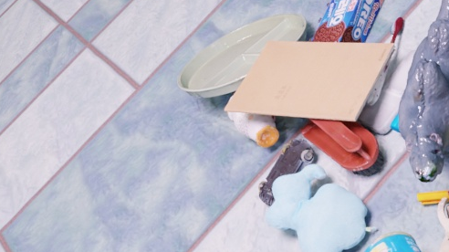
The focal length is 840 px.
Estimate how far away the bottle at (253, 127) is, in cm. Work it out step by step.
Edges: (227, 112), (278, 140)
Actual size parallel to the image plane ≈ 8.6 cm
Size in the image = √((278 − 227)² + (140 − 112)²) = 58 px
Distance from the camera = focal length × actual size / size in the image = 840 × 8.6 / 58 = 124.6 cm
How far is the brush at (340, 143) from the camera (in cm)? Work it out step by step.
Edges: (311, 120), (372, 167)
Actual size parallel to the image plane ≈ 10.4 cm
Size in the image = √((372 − 311)² + (167 − 120)²) = 77 px
Distance from the camera = focal length × actual size / size in the image = 840 × 10.4 / 77 = 113.5 cm
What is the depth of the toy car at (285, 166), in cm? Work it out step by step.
Edges: (259, 198), (312, 146)
Actual size parallel to the image plane ≈ 10.3 cm
Size in the image = √((312 − 259)² + (198 − 146)²) = 74 px
Distance from the camera = focal length × actual size / size in the image = 840 × 10.3 / 74 = 116.9 cm
